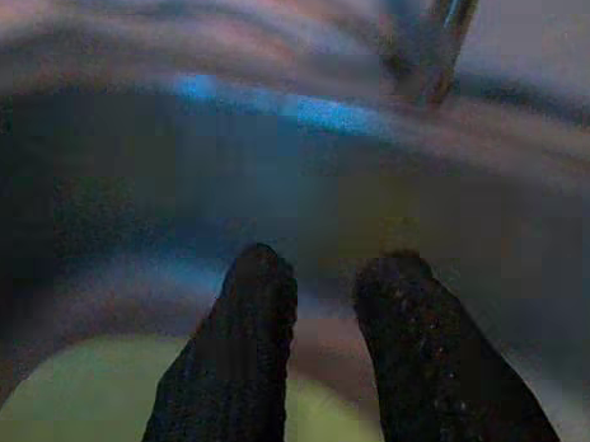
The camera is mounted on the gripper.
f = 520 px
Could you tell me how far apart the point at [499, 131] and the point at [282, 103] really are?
14.5 centimetres
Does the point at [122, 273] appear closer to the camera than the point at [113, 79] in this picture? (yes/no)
no
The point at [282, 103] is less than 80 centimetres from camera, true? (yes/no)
yes
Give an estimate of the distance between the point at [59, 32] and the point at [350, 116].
21.7 centimetres
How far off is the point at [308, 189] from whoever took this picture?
34.8 centimetres
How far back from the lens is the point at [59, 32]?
36.4 centimetres
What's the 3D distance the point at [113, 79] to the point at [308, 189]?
14.3 centimetres
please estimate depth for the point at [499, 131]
33.9 centimetres
